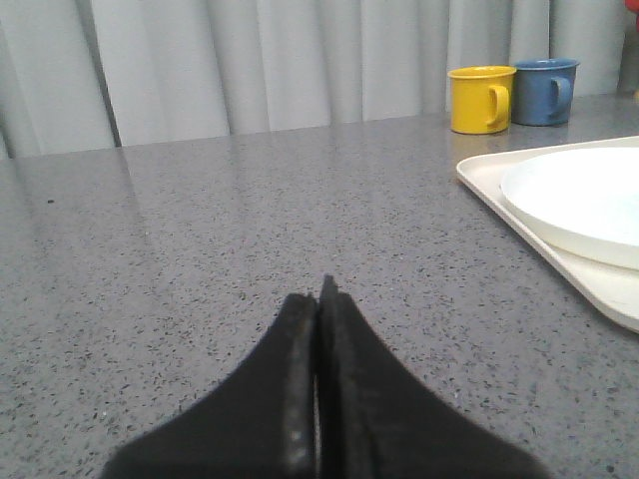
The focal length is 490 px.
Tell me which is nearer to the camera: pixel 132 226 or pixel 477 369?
pixel 477 369

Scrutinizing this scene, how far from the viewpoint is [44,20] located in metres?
0.628

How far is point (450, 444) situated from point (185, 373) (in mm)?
201

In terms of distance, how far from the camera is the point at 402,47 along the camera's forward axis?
0.687m

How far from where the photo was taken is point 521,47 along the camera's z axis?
69.5cm

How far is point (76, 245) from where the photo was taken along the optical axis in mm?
394

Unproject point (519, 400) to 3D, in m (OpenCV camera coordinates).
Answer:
(0.083, 0.076, 0.205)

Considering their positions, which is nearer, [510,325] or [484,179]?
[510,325]

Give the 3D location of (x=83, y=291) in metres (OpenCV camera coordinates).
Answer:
(-0.156, 0.049, 0.324)

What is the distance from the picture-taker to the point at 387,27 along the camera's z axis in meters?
0.672

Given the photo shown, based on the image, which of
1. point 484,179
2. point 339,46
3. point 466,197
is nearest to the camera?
point 466,197

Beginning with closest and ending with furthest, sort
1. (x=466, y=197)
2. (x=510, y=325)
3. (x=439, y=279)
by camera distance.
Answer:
1. (x=510, y=325)
2. (x=439, y=279)
3. (x=466, y=197)

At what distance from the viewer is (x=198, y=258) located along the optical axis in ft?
1.160

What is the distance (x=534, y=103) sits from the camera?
59.3 cm

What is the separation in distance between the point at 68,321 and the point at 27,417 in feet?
0.256

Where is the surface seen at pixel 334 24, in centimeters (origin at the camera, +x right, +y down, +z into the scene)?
(2.0, -26.8, 68.4)

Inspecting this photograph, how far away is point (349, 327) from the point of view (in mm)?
99

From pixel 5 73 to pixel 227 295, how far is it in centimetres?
56.3

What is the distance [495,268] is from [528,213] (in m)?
0.049

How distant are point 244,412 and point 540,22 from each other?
756 mm

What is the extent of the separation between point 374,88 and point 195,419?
0.679m

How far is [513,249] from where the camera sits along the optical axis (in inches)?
12.77
